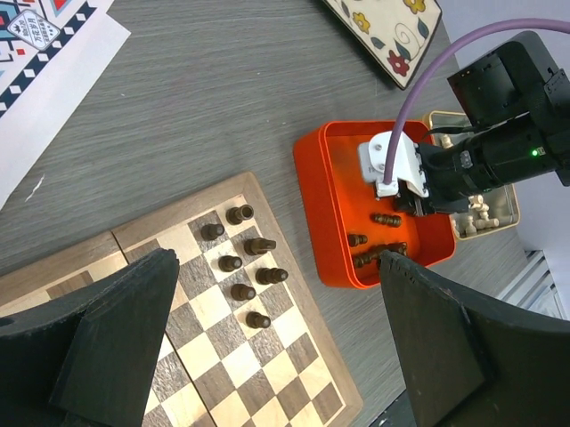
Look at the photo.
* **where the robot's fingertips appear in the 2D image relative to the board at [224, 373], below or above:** above
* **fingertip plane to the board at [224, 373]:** 0.9 cm
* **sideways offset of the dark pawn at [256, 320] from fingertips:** 2.3 cm to the left
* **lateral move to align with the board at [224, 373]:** 5.1 cm to the left
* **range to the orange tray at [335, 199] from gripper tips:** 22.4 cm
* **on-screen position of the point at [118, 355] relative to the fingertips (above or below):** below
